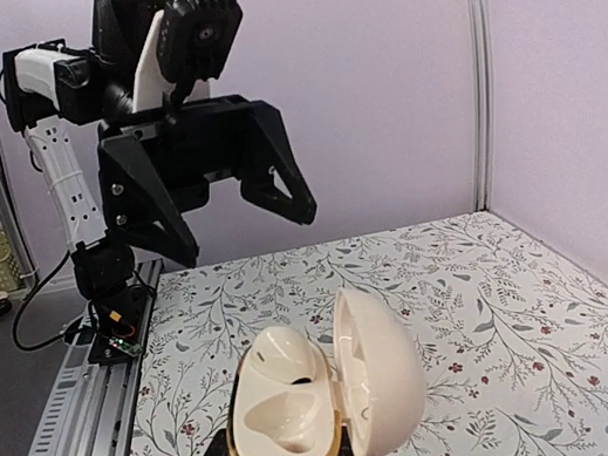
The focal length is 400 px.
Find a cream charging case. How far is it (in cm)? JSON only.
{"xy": [285, 426], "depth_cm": 7.6}
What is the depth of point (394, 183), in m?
0.82
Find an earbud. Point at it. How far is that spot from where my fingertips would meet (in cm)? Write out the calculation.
Where the fingertips would meet: at (283, 443), depth ≈ 9.3 cm
Earbud: at (282, 355), depth ≈ 9.0 cm
Forward = object depth − fingertip depth = 9.0 − 9.3 = -0.3 cm
Right of the fingertips ≈ 0.0 cm
Down from the fingertips ≈ -2.5 cm
Total distance = √(forward² + right² + down²) = √((-0.3)² + 0.0² + (-2.5)²) = 2.5 cm
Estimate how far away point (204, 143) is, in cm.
24.2
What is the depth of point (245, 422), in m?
0.07
